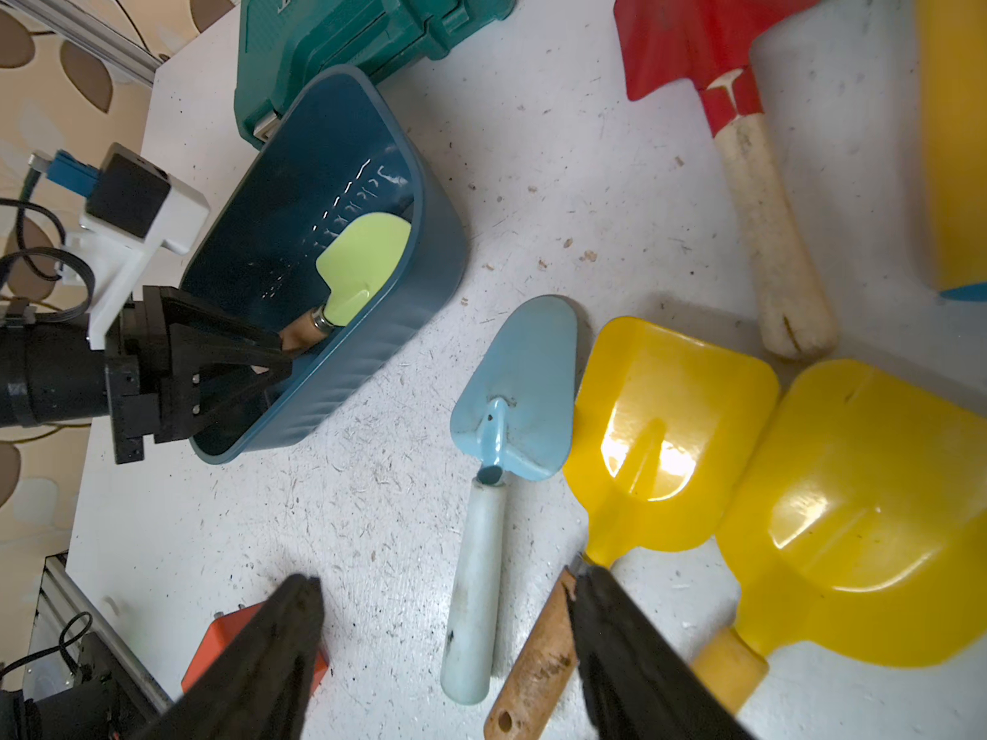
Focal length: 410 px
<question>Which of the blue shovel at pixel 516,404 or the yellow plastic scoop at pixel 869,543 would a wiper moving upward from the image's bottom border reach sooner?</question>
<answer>the yellow plastic scoop</answer>
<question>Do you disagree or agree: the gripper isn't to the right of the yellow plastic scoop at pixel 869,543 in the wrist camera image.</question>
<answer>agree</answer>
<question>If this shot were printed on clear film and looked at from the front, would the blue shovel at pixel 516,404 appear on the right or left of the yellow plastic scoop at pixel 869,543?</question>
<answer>left</answer>
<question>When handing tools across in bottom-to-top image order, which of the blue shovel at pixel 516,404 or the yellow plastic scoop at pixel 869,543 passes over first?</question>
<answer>the yellow plastic scoop</answer>
